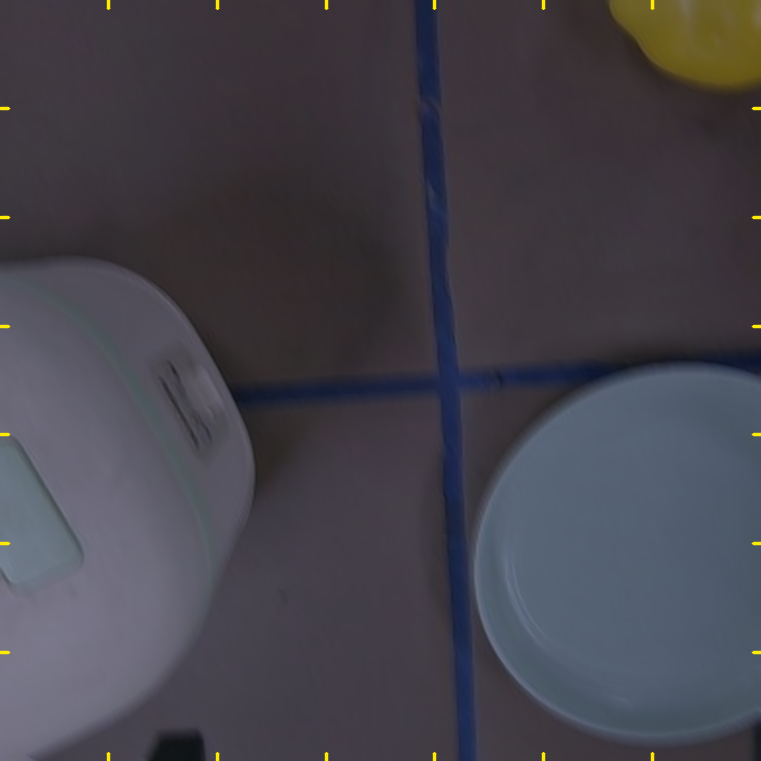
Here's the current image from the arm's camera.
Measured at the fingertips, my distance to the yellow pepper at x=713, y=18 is 33.6 cm.
